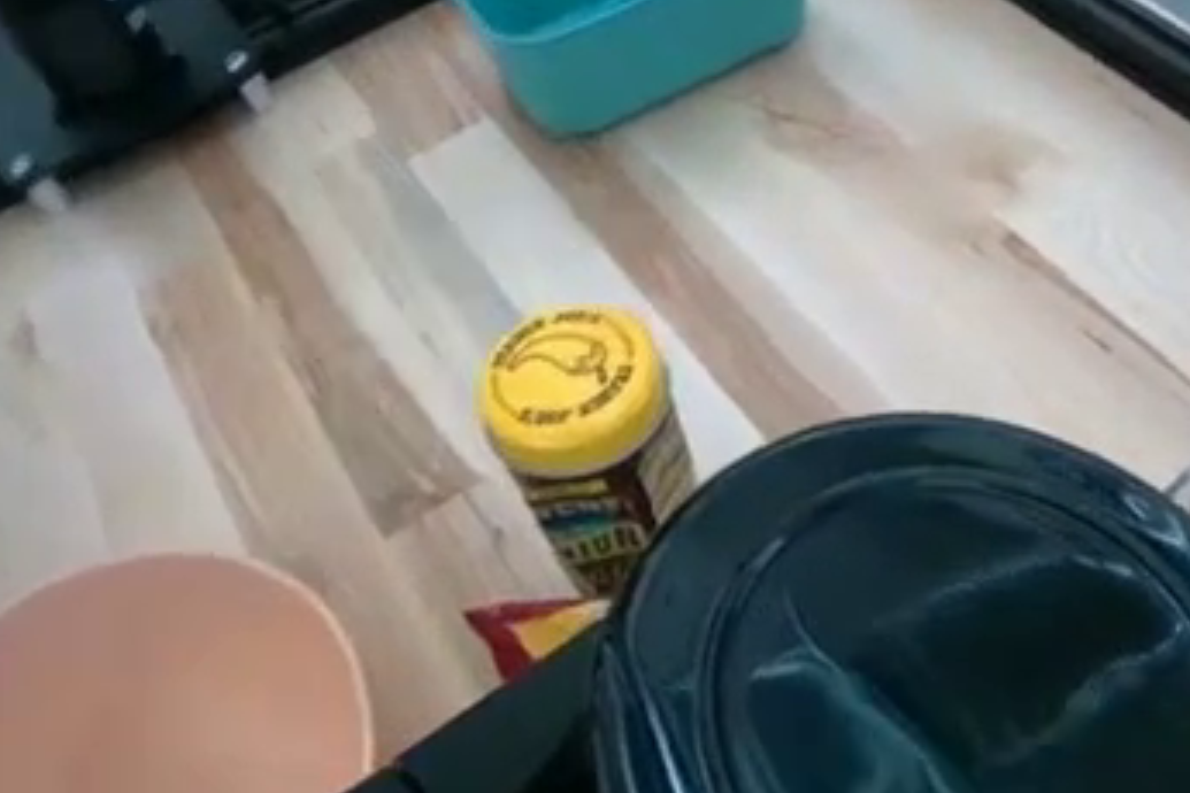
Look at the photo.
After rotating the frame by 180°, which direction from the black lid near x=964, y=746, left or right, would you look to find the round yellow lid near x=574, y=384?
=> right
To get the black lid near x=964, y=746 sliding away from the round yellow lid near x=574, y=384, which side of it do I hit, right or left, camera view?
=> left
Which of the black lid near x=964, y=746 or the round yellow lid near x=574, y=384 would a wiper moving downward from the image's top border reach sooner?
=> the round yellow lid
